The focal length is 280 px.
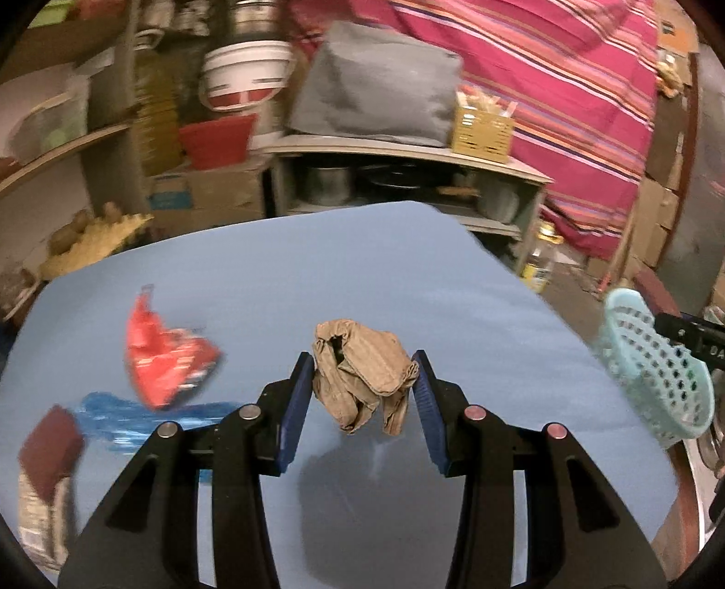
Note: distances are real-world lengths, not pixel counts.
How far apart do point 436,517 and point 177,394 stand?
0.20 meters

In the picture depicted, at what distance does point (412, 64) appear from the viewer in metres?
0.54

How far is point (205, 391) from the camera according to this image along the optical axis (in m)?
0.18

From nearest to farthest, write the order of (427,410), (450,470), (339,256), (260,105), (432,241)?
(450,470), (427,410), (339,256), (432,241), (260,105)

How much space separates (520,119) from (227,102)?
3.296 feet

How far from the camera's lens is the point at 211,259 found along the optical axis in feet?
1.00

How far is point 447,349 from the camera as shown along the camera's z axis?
0.734 ft

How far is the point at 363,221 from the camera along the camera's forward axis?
393 mm

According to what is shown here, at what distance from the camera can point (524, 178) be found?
601 mm

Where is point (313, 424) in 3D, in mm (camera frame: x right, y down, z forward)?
(-32, 84, 170)

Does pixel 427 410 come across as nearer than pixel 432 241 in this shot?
Yes

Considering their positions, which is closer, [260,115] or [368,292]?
[368,292]

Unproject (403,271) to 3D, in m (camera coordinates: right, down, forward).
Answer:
(0.044, -0.024, 0.306)

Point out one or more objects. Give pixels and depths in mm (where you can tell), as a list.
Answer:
- crumpled red wrapper [163, 356]: 167 mm
- blue wrapper [117, 422]
- table [278, 273]: 293 mm

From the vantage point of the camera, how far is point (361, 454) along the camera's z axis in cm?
15.5

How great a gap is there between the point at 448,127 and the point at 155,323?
759mm

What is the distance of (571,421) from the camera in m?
0.16

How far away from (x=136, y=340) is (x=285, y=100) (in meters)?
0.89
